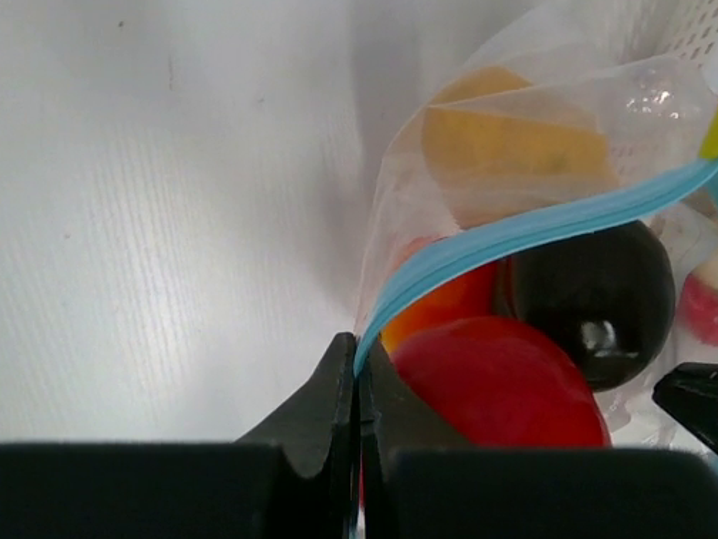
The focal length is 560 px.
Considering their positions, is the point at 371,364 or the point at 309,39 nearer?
the point at 371,364

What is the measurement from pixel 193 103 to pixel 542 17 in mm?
200

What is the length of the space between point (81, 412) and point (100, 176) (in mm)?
145

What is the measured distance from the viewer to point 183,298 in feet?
1.07

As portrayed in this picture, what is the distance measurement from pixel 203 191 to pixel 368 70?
0.11 m

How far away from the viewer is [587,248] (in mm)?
165

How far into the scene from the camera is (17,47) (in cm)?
27.4

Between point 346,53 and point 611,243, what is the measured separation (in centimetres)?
19.4

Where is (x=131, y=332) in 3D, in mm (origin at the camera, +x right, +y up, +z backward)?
(-133, -37, -326)

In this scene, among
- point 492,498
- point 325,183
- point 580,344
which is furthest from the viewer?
point 325,183

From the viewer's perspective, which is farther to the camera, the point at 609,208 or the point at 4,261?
the point at 4,261

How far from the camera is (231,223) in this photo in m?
0.32

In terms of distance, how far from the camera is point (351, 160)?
31.9 cm

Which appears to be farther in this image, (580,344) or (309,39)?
(309,39)

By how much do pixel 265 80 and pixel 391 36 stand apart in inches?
2.85

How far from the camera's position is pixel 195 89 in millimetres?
293

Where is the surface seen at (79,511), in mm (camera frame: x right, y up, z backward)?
(-16, -14, -31)

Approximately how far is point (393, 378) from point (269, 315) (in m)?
0.24

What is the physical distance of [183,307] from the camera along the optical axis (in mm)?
327

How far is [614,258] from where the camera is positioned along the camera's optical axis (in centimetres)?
16.3

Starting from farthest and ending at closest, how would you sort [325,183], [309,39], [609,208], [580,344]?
[325,183] > [309,39] > [580,344] > [609,208]

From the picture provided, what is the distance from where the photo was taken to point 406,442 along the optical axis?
3.11 inches

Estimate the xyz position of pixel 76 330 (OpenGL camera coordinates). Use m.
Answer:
(-0.162, -0.035, -0.319)
